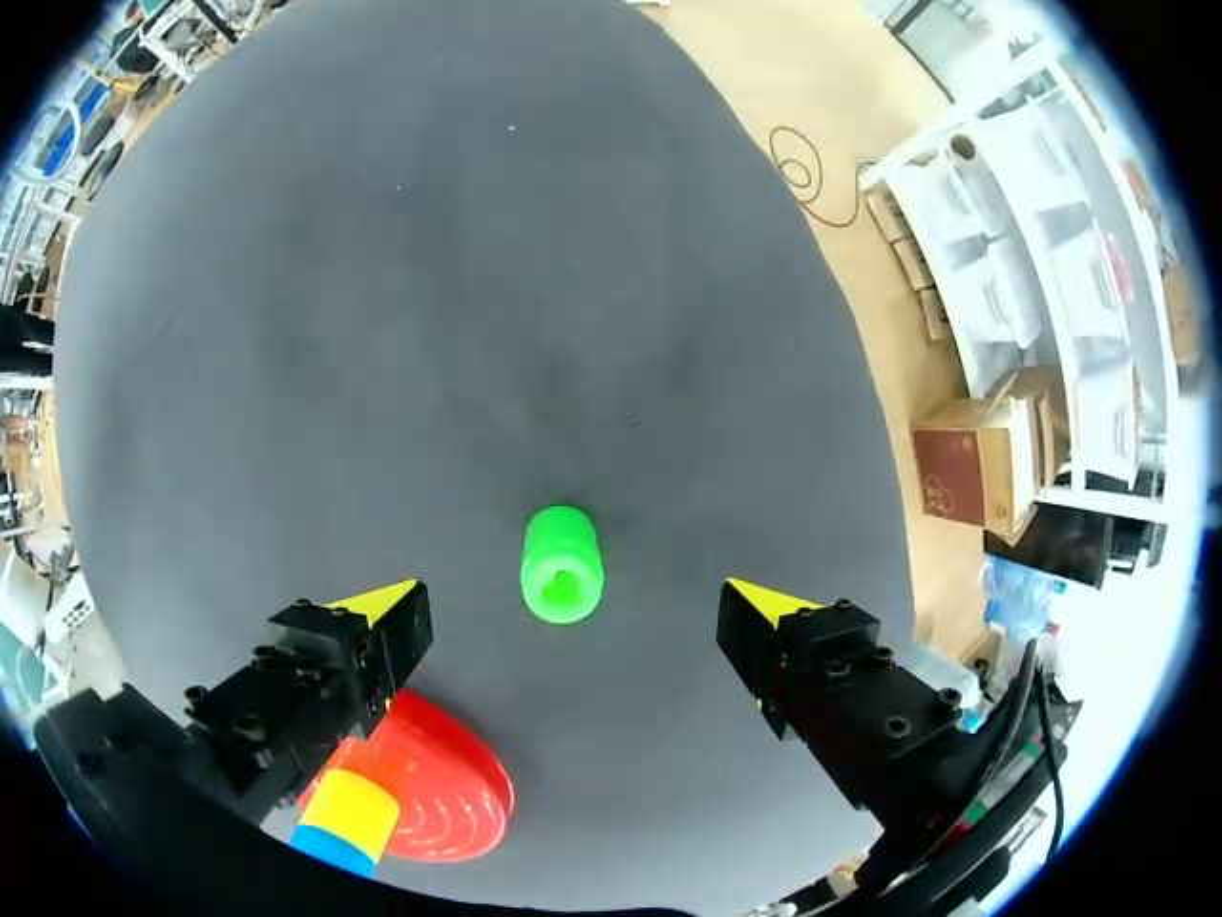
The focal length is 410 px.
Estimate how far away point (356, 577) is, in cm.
15.5
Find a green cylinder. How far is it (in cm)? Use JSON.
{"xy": [558, 562], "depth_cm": 10.9}
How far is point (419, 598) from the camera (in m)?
0.097
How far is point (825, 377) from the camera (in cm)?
16.2
